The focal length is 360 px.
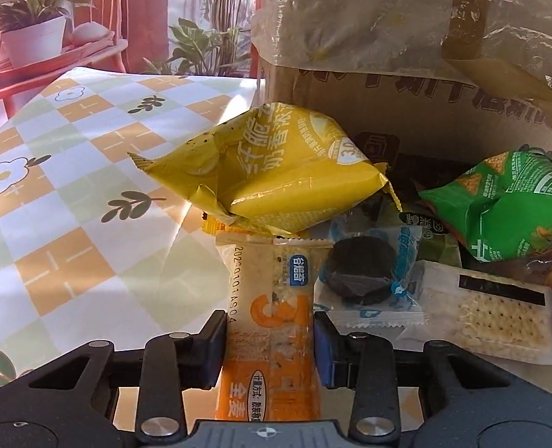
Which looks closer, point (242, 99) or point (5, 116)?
point (242, 99)

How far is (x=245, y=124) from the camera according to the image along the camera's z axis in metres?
0.190

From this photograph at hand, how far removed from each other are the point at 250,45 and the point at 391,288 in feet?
3.163

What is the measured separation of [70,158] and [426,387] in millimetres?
315

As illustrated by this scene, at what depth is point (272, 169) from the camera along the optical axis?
7.31 inches

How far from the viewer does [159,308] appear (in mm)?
189

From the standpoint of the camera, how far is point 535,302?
17.2cm

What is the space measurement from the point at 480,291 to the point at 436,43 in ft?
0.504

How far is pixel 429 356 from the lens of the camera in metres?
0.085

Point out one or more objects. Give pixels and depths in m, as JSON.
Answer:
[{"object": "table", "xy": [44, 239], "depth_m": 0.214}, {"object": "yellow bag", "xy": [274, 175], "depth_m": 0.182}, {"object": "orange cracker packet", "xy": [268, 317], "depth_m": 0.134}]

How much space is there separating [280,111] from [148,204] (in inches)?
4.59

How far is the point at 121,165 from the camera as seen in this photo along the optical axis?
0.280 meters

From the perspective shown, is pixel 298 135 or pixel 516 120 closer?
pixel 298 135

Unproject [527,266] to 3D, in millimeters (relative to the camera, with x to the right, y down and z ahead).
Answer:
(168, 27, 201)

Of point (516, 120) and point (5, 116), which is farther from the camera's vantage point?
point (5, 116)

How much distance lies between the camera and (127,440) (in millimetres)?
54

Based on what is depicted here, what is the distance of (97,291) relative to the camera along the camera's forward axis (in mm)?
192

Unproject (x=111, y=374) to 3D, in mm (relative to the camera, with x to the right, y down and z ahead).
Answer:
(-43, 39, 83)
